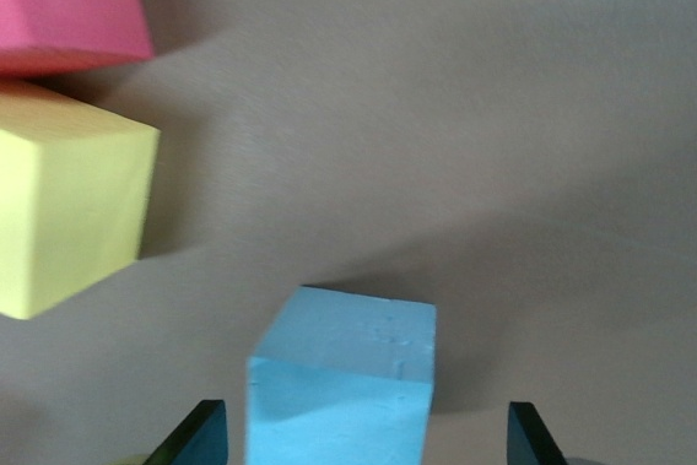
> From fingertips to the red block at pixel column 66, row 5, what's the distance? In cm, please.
Roughly 16.2 cm
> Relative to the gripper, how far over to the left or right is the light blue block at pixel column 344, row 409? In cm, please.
0.7 cm left
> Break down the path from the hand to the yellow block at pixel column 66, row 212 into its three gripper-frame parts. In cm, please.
9.9 cm left, then 7.4 cm up, then 0.1 cm back
